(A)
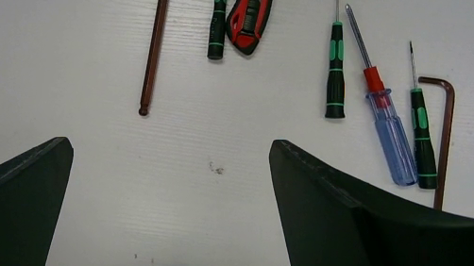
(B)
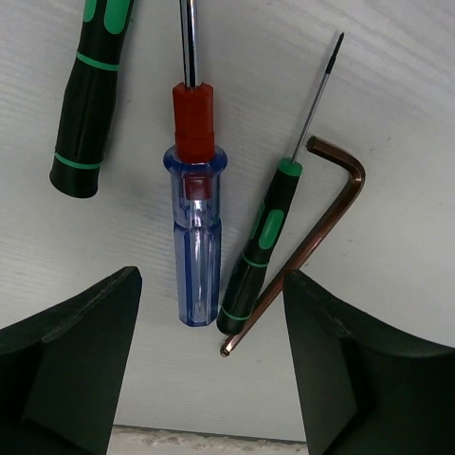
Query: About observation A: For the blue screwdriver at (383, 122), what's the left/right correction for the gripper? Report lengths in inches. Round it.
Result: right 8 inches
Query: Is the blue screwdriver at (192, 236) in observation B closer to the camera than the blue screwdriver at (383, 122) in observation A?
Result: yes
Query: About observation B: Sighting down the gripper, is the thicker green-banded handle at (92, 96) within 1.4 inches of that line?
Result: no
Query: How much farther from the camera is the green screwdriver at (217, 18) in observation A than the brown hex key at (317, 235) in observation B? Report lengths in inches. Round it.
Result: 8 inches
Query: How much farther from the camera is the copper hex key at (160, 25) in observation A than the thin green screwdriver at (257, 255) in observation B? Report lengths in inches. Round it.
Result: 9 inches
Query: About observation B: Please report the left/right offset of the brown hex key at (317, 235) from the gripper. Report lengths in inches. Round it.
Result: right 2 inches
